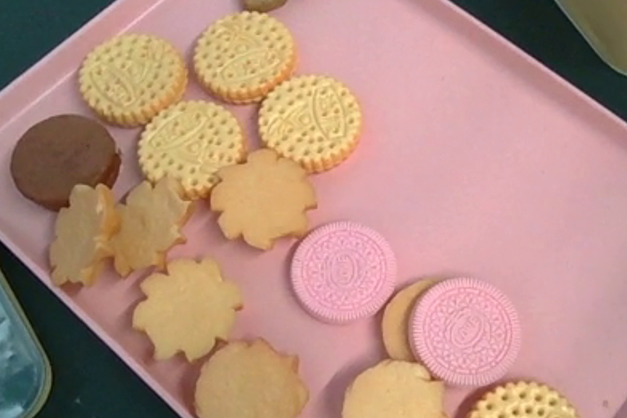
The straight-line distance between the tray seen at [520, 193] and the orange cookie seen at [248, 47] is 14.4 cm.
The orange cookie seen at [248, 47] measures 4.8 cm across.
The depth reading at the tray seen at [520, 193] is 30.9 cm.
